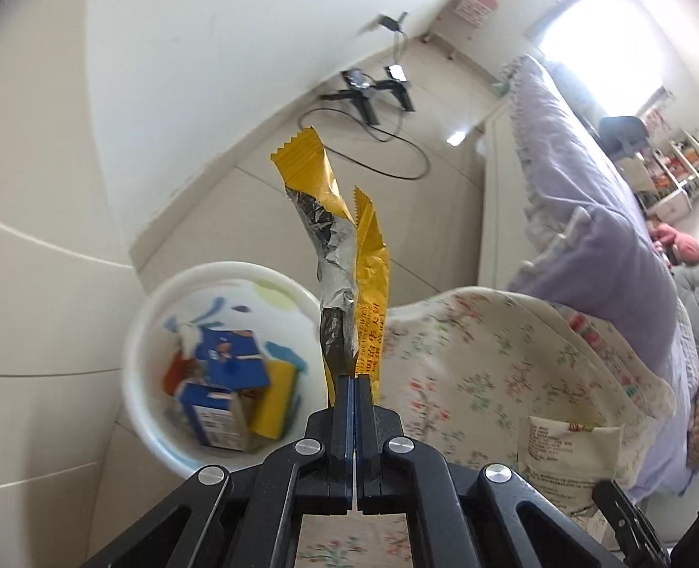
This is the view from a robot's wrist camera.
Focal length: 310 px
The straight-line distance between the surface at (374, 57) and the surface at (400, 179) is 32 inches.
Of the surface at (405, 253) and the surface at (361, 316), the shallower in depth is the surface at (361, 316).
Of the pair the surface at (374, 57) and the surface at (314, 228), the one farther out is the surface at (374, 57).
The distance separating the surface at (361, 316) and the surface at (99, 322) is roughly 12 inches.
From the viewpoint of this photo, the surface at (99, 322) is 10 inches away.
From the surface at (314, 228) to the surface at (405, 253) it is 26 inches.
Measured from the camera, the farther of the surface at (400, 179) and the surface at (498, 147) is the surface at (498, 147).
